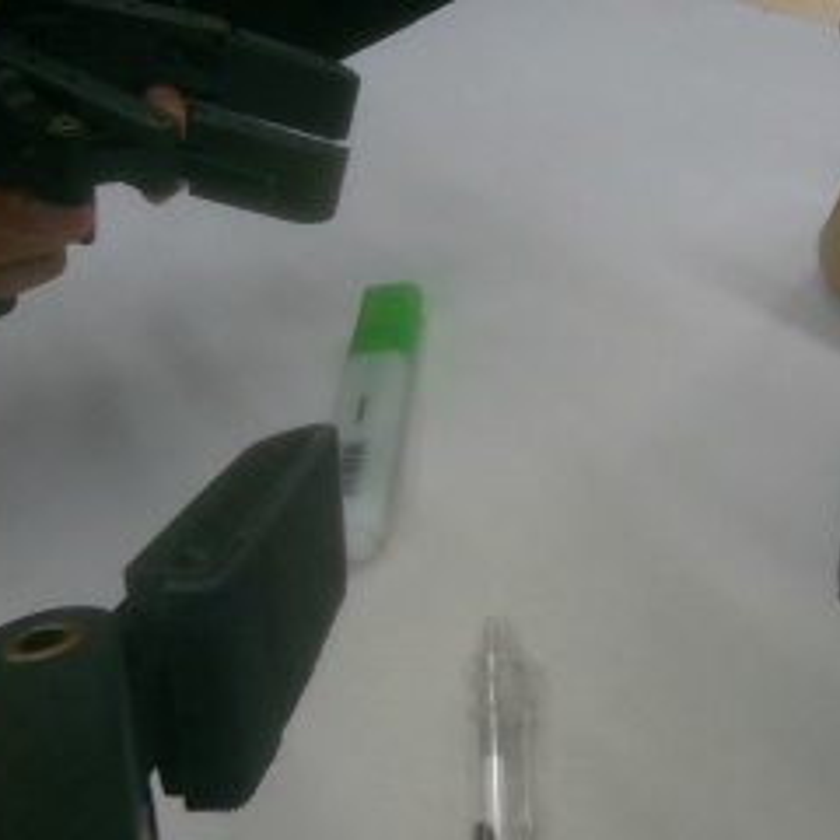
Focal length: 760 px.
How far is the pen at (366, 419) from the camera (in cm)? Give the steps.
Real span ≈ 2.3 cm
Endpoints: (339, 415), (404, 425)
Apparent span = √((404 − 339)² + (425 − 415)²) = 66 px
Distance = focal length × real span / apparent span = 760 × 2.3 / 66 = 26.5 cm
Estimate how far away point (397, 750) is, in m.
0.201
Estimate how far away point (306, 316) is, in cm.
32.6
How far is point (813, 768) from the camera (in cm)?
18.2
